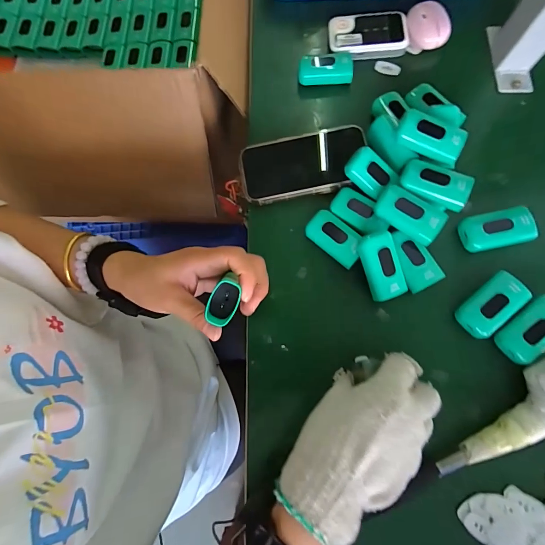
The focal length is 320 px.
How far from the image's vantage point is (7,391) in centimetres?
21.1

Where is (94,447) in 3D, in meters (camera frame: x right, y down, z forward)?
(-0.145, 0.143, 0.259)

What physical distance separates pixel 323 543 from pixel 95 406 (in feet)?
0.671

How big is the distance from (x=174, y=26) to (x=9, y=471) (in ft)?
1.839

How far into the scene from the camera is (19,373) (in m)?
0.223

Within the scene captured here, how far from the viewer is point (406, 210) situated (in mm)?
319

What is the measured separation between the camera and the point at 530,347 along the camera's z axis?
29.8 cm

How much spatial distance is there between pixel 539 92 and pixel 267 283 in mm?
441

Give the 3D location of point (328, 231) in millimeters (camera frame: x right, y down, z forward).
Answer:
(60, -44, 341)

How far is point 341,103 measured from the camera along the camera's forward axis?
433 mm

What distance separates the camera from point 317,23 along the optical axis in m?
0.454

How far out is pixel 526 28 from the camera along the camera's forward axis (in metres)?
0.345

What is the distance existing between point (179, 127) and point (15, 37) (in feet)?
1.132

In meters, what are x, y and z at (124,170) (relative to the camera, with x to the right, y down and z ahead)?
(-0.206, -0.142, 0.442)

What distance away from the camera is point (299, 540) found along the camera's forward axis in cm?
21.0

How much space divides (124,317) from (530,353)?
45.2 centimetres

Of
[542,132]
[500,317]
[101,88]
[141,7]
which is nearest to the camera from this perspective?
[500,317]

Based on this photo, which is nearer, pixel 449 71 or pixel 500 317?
pixel 500 317

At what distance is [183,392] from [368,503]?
0.240m

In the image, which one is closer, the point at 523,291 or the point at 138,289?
the point at 138,289

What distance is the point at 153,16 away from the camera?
1.577 ft

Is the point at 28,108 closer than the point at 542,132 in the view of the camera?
Yes

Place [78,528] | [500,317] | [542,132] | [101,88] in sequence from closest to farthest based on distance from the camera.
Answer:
[78,528] → [500,317] → [101,88] → [542,132]
